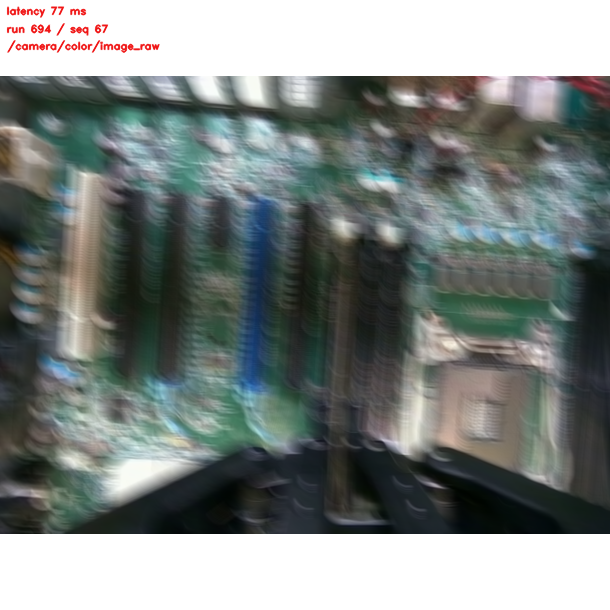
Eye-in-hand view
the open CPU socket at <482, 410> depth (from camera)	7.5 in
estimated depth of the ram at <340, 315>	7.3 in
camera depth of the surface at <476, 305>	7.5 in
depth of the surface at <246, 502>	3.8 in
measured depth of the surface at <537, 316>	7.5 in
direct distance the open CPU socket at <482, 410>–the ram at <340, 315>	3.4 in
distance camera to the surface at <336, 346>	7.4 in
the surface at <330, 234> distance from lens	7.4 in
